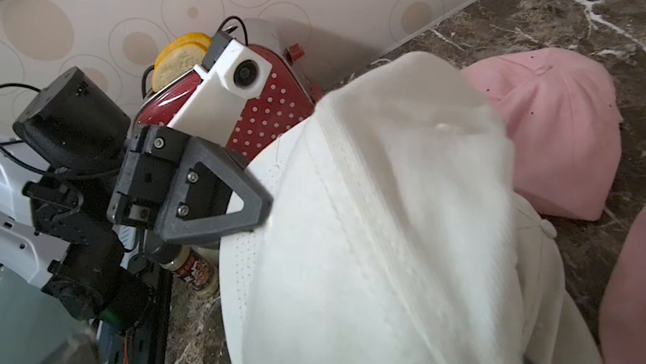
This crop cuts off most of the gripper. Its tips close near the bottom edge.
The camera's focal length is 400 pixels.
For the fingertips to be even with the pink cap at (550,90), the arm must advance 0.279 meters.
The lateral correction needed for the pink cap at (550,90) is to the right.
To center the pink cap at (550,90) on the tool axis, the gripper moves 0.244 meters right and 0.049 meters down.
